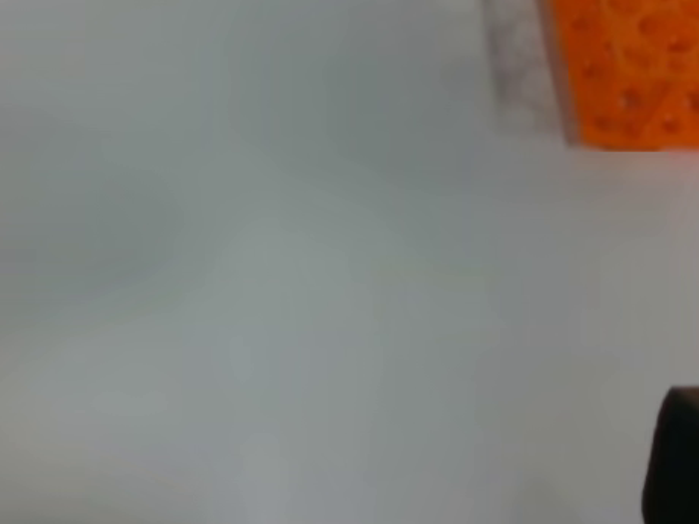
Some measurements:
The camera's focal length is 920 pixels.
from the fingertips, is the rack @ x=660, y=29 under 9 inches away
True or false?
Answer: false
